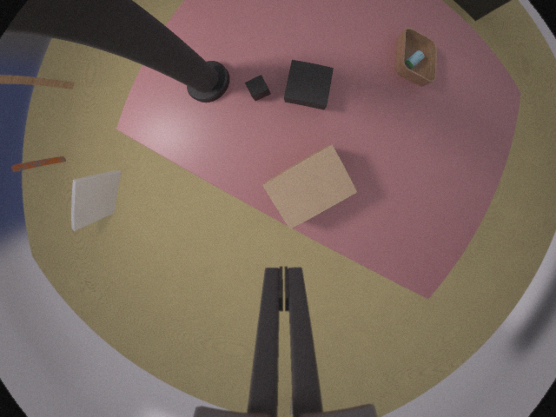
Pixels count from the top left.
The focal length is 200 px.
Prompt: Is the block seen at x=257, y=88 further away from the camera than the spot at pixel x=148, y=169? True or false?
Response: false

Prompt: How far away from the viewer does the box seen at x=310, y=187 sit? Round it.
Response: Roughly 0.32 m.

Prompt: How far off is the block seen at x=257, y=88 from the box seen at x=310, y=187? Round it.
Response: About 0.20 m apart.

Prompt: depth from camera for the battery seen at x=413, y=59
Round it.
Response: The camera is 0.27 m from the battery seen at x=413, y=59.

